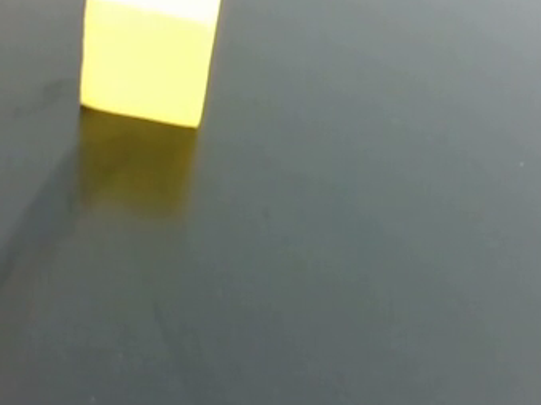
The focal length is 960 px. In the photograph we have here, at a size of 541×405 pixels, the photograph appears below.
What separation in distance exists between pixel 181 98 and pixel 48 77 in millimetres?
44

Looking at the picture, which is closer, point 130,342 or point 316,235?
point 130,342

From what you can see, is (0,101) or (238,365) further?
(0,101)

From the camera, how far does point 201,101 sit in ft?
0.96

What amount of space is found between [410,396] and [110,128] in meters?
0.12

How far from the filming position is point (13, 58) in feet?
1.00

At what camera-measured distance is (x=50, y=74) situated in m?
0.30

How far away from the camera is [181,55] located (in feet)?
0.92

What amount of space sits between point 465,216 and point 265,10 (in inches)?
4.92

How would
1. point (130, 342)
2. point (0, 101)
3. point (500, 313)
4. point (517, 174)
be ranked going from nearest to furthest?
point (130, 342) → point (500, 313) → point (0, 101) → point (517, 174)

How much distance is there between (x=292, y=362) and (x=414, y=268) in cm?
5.5

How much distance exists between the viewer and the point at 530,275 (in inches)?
10.80

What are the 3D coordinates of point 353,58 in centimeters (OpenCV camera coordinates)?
(3.0, -5.3, 35.4)

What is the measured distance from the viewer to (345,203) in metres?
0.28

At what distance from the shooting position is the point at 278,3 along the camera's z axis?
0.38 m

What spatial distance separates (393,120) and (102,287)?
0.432 ft

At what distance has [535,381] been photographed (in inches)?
9.47

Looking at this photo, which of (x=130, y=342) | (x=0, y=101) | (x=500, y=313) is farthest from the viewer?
(x=0, y=101)

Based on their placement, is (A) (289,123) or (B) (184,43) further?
(A) (289,123)

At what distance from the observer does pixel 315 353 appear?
232mm

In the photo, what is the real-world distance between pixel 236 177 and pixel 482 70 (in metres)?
0.13

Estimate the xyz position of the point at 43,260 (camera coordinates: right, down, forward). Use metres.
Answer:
(-0.055, 0.014, 0.237)

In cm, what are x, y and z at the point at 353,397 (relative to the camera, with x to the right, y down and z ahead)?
(1.9, 4.6, 22.3)
